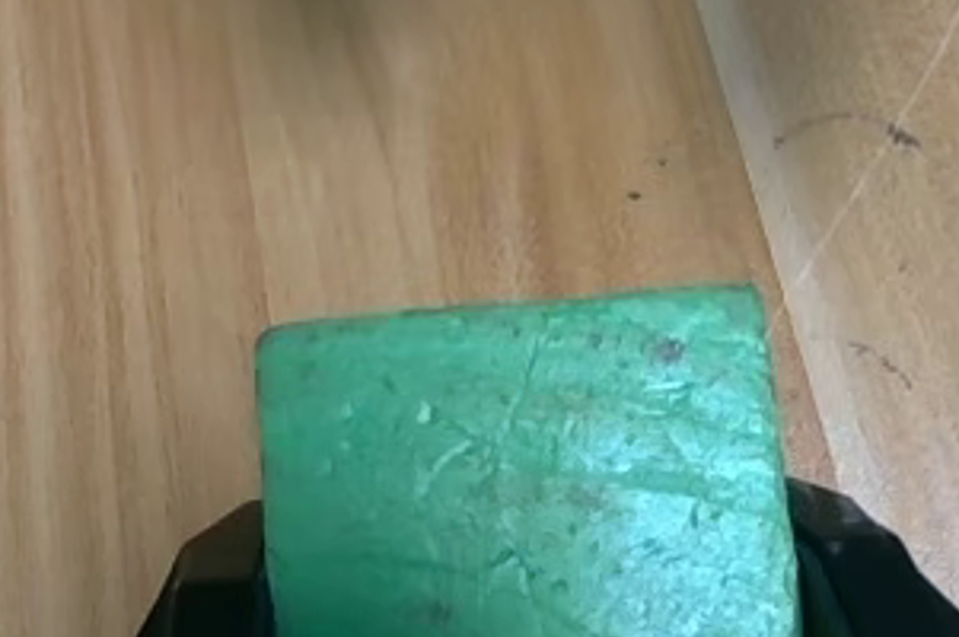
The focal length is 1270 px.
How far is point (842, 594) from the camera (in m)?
0.096
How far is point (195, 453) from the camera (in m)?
0.199
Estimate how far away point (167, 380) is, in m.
0.204
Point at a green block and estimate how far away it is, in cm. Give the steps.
Pixel: (530, 552)
Opposite edges: (270, 585), (790, 543)
Span in pixels = √((790 - 270)² + (585 - 543)²) = 522 px
Real span ≈ 4.0 cm
Depth = focal length × real span / span in pixels = 1270 × 4.0 / 522 = 9.7 cm
